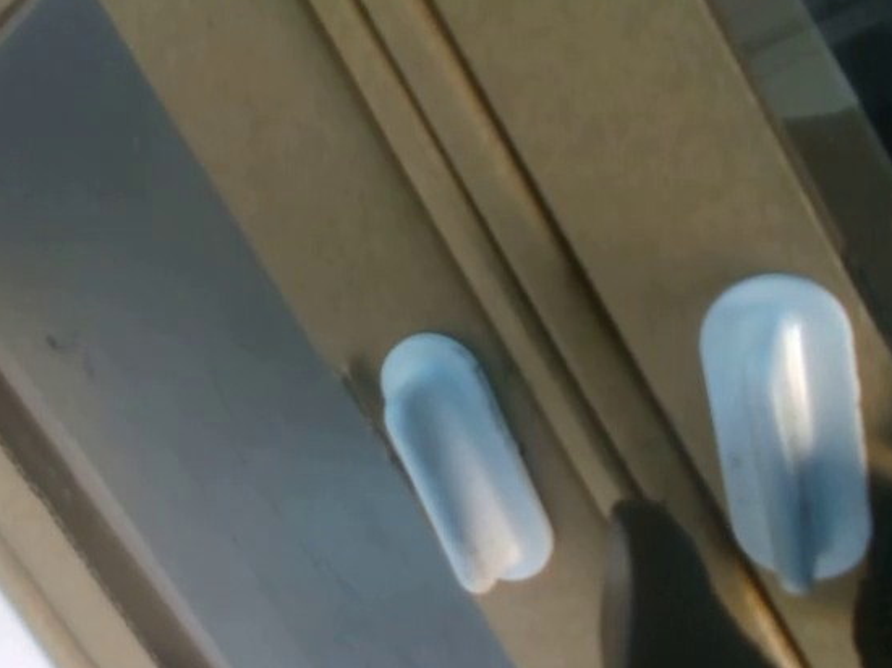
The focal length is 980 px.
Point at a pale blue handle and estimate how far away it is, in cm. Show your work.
Location: (785, 419)
Edges: (763, 276), (819, 579)
Span in pixels = √((819 − 763)² + (579 − 276)²) = 308 px
Physical span ≈ 3.7 cm
Distance = focal length × physical span / span in pixels = 980 × 3.7 / 308 = 11.8 cm
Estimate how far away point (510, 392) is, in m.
0.126
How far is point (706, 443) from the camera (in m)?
0.117
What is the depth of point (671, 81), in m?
0.102
